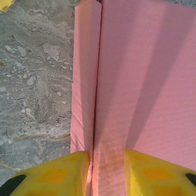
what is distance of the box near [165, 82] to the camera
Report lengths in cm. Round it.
11 centimeters.
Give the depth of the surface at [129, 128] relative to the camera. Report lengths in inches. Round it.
4 inches.
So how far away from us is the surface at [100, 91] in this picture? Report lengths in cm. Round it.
9 centimeters.
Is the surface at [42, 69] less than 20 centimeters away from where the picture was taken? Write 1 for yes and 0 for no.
1
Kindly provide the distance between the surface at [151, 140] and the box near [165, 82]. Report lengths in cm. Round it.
4 centimeters.
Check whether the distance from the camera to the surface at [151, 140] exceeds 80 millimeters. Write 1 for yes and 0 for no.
1
